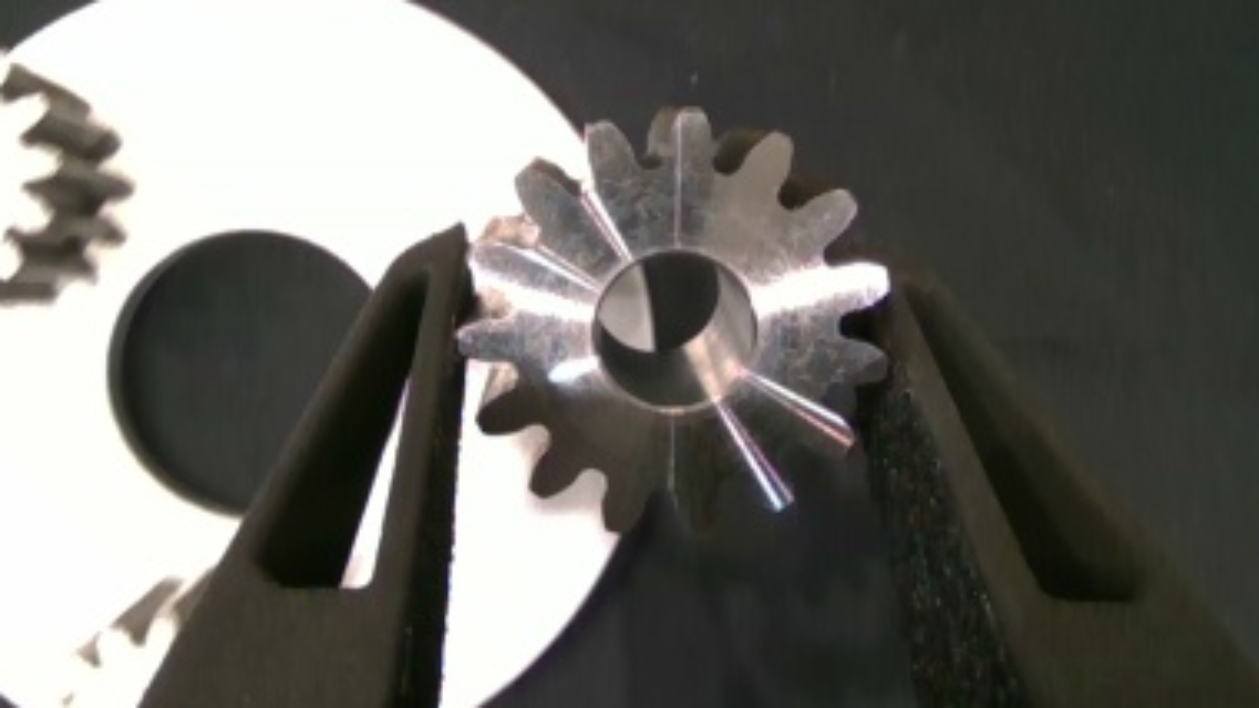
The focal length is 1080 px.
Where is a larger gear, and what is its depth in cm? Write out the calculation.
Pixel: (626, 250)
Opposite edges: (464, 342), (885, 289)
Size in the image = sqrt((885 - 464)**2 + (342 - 289)**2) = 424 px
Physical size ~ 4.1 cm
Distance from the camera = focal length * physical size / size in the image = 1080 * 4.1 / 424 = 10.4 cm
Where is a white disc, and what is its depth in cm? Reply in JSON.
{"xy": [323, 121], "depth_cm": 18.5}
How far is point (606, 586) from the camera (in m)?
0.19
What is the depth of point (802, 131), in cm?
19.6
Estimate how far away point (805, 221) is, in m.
0.10
